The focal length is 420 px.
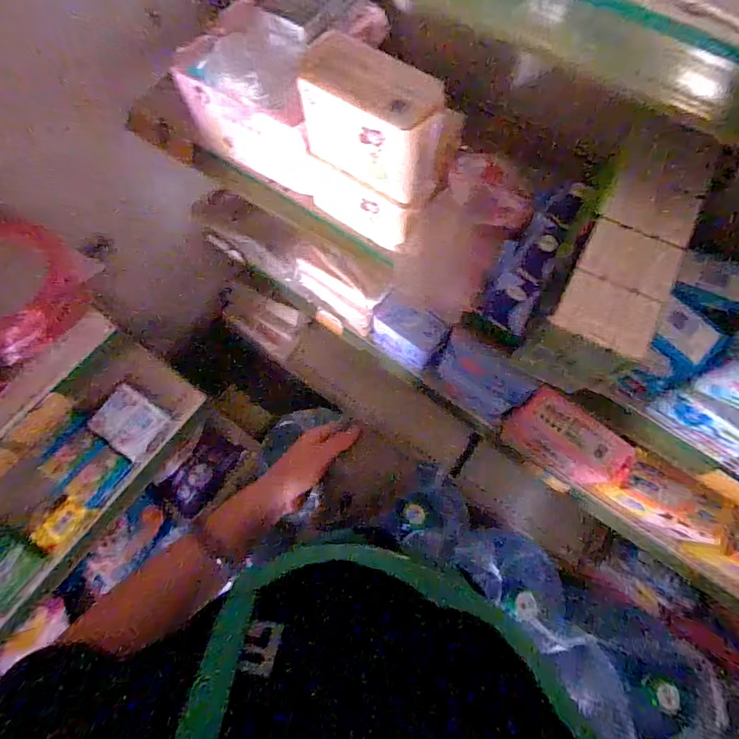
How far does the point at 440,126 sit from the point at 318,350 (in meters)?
1.021

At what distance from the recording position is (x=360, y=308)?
0.951 metres

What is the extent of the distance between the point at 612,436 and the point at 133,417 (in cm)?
100.6

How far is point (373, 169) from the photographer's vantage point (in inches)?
20.71

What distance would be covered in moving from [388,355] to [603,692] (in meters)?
0.820

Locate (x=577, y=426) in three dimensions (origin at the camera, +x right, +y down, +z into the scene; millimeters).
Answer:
(408, 112, 828)

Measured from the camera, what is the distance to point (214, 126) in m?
0.678

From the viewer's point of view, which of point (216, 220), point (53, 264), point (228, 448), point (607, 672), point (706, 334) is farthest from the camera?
point (228, 448)

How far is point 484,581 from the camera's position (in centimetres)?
94.1

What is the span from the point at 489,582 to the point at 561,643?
0.621 feet

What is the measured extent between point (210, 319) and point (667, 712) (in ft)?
4.469

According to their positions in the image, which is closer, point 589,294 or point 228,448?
point 589,294

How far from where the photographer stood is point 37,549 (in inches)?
35.07

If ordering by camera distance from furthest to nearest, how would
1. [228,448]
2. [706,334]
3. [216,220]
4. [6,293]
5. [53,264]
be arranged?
[228,448], [216,220], [53,264], [6,293], [706,334]

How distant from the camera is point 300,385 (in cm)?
149.2

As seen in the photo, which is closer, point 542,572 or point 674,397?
point 674,397

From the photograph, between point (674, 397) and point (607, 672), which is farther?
point (607, 672)

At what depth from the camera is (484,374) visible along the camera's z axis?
34.79 inches

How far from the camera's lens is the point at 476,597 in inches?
36.66

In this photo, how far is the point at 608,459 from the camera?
2.668ft

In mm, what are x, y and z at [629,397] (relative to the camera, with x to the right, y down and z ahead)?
(352, 38, 573)

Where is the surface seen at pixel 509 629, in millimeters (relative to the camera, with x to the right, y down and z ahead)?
(306, 567, 923)

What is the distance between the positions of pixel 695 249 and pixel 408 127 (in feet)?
1.211
